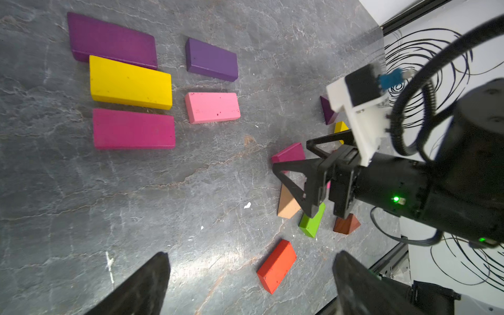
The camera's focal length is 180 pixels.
end effector to the pink brick near (213,108) axial: 13.9 cm
fingertip advance needed to reach the yellow brick near (130,81): 10.3 cm
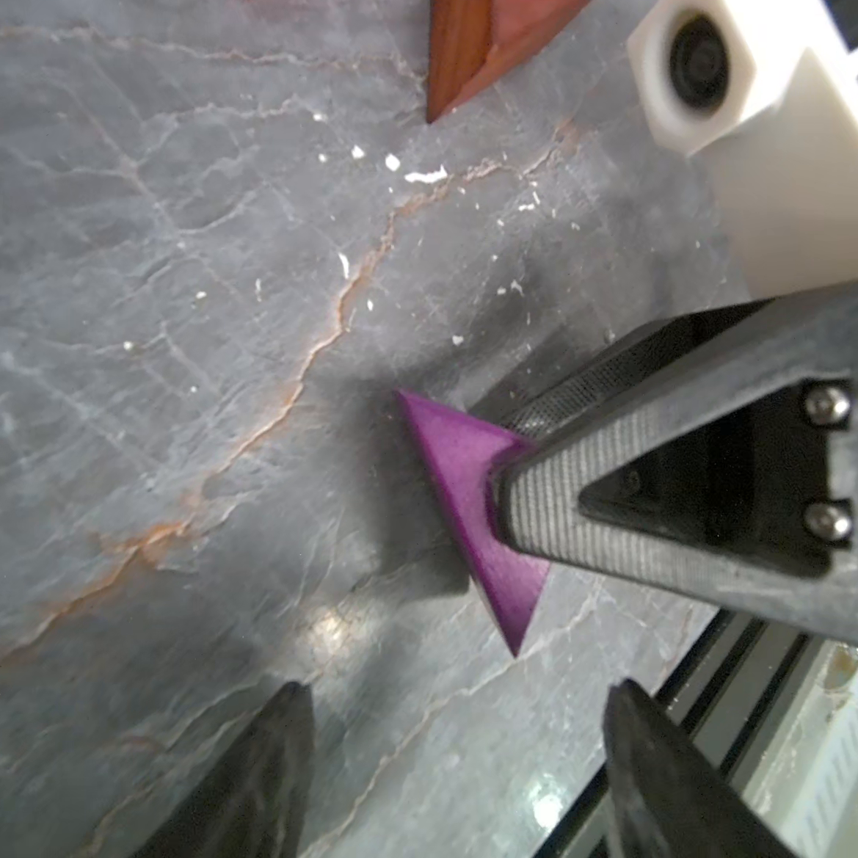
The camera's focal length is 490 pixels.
end effector to the purple wooden triangle block near (462,480) axial: 1.8 cm
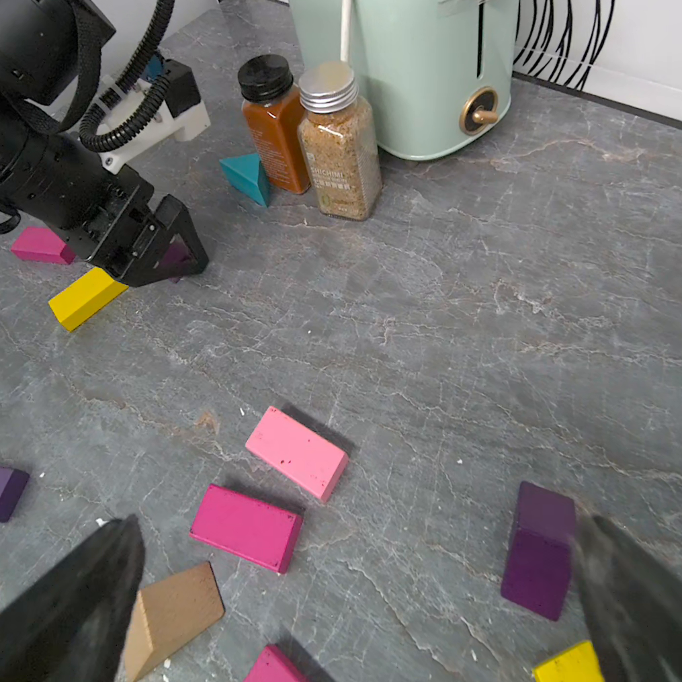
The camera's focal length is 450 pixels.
end effector to the pink brick near (295,453) axial: 14.4 cm
